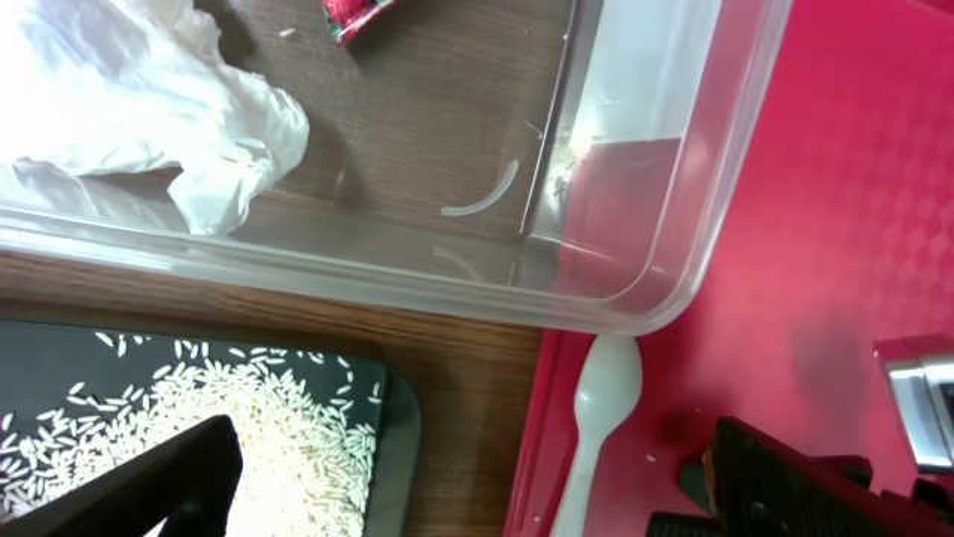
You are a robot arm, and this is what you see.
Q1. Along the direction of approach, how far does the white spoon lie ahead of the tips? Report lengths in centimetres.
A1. 10.6 centimeters

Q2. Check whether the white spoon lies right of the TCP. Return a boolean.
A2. true

